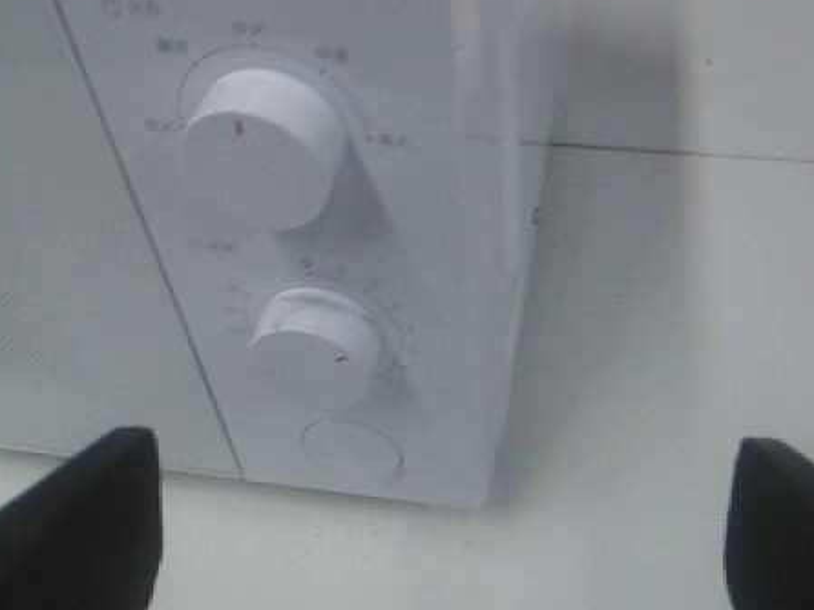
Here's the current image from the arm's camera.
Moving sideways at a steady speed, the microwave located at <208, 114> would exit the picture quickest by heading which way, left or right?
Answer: left
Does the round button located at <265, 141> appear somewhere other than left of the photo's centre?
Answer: no
